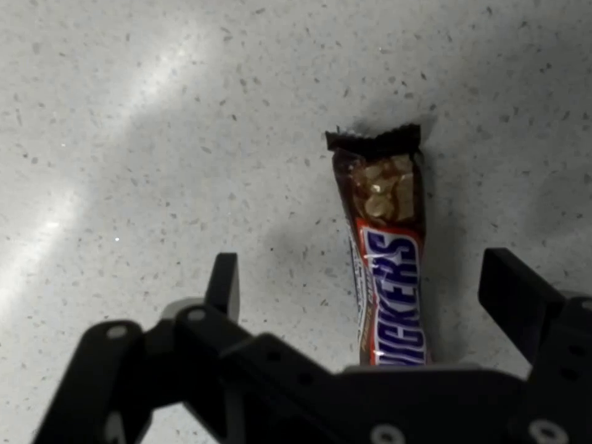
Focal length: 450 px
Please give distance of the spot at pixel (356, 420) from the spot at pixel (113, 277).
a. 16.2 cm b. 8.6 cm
a
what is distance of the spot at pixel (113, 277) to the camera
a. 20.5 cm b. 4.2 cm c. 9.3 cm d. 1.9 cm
a
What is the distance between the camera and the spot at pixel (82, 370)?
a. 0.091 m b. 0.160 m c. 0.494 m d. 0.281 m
a
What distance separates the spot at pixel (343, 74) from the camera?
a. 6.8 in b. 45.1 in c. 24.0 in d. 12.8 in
a
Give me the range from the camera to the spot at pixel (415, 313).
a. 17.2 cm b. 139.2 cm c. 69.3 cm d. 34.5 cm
a
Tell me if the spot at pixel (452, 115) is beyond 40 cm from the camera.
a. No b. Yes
a
